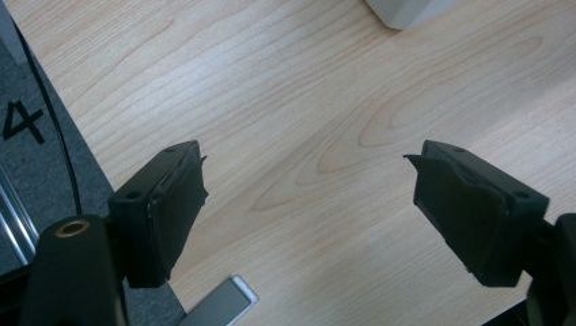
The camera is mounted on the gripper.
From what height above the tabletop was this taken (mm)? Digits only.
182
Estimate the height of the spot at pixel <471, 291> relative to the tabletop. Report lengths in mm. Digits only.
0
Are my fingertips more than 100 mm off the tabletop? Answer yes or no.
No.
